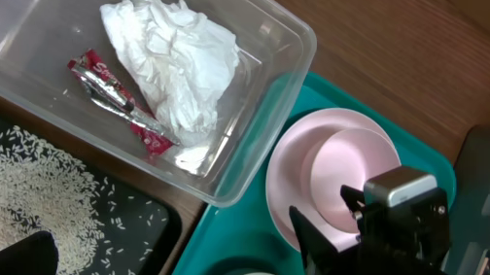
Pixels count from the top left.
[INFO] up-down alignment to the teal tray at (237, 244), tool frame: down 20.8cm
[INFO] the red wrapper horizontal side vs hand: left
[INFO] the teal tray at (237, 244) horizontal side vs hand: right
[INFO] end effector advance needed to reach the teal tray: 21.2cm
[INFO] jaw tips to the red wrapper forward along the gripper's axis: 23.2cm
